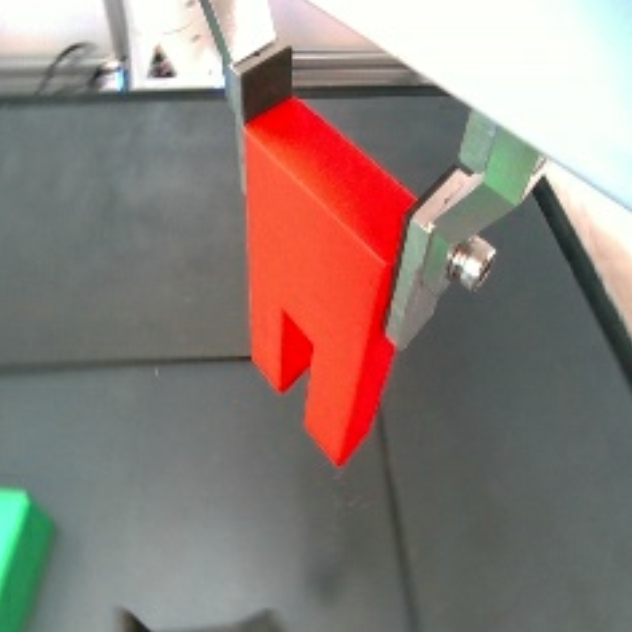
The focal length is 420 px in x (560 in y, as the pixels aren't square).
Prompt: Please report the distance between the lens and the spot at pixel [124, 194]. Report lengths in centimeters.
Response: 43.8 centimeters

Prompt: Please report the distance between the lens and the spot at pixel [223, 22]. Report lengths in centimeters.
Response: 13.1 centimeters

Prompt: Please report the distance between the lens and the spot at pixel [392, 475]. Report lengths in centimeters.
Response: 40.6 centimeters

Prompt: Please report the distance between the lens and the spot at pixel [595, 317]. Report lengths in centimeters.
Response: 32.9 centimeters

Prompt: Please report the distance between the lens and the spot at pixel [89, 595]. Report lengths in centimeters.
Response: 35.0 centimeters

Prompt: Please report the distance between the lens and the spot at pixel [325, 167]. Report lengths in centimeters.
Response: 14.0 centimeters

